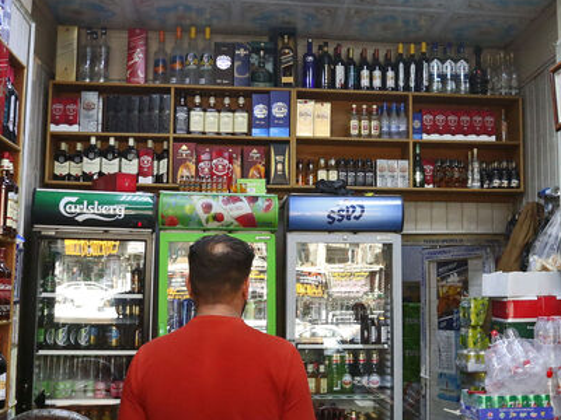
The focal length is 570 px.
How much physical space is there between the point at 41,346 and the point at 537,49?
4.48 meters

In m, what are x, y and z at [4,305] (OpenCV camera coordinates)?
(-1.40, 0.48, 2.70)

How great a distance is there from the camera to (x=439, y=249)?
5.18m

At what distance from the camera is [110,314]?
3.96m

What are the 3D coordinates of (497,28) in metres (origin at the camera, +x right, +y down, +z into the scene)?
(1.77, -1.49, 5.11)

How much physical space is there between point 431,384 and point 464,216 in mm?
1494

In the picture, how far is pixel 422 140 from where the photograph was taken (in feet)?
16.3

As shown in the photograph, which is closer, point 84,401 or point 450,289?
point 84,401

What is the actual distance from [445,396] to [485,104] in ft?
8.36

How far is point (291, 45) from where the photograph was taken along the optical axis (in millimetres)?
5024

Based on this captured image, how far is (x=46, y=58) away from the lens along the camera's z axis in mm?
4577

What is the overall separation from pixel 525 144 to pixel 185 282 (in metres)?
3.10

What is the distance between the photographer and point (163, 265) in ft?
12.4

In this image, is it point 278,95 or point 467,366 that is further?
point 278,95

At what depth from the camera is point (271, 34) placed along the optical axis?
509 centimetres

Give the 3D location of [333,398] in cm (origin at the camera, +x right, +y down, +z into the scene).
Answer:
(37, 138, 410)

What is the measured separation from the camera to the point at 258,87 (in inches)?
190

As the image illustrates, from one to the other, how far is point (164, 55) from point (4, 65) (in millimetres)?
2400

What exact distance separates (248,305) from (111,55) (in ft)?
8.37

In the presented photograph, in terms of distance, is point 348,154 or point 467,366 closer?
point 467,366

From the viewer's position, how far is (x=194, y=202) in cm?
386
